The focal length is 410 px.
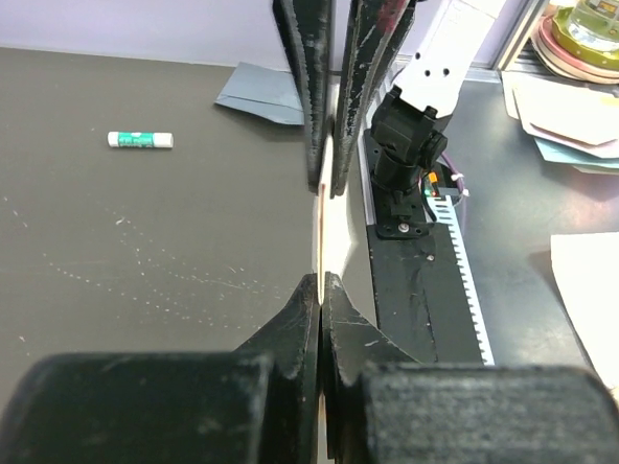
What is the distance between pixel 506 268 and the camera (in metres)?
0.525

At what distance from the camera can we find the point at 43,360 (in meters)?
0.412

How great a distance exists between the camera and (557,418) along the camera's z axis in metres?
0.030

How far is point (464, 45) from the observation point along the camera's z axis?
0.401 metres

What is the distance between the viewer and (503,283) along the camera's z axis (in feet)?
1.676

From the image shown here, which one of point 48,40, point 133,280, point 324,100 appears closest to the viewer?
point 324,100

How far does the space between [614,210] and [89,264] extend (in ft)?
2.391

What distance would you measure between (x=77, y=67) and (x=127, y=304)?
43.2 centimetres

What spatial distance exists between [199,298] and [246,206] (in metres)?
0.139

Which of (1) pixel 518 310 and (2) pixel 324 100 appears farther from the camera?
(1) pixel 518 310

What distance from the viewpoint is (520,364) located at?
45.4cm

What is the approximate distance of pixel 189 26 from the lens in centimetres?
69.1

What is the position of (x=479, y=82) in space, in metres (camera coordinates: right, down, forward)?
(0.315, -0.278, 0.745)

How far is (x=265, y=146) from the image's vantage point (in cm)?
60.2

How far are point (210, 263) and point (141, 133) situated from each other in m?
0.221

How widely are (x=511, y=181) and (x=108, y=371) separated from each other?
0.669 m

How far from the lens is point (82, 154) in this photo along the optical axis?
0.556 metres

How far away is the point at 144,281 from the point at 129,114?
282mm

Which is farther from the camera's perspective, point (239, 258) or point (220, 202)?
point (220, 202)

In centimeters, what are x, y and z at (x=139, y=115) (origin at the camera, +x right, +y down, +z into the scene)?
(-25.2, -17.3, 60.8)

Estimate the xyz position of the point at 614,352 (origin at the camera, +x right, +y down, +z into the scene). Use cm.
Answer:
(35.9, 14.2, 46.8)

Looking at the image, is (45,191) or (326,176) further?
(45,191)

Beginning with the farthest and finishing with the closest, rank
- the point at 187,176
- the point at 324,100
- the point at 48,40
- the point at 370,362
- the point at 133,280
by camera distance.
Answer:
the point at 48,40, the point at 187,176, the point at 133,280, the point at 324,100, the point at 370,362
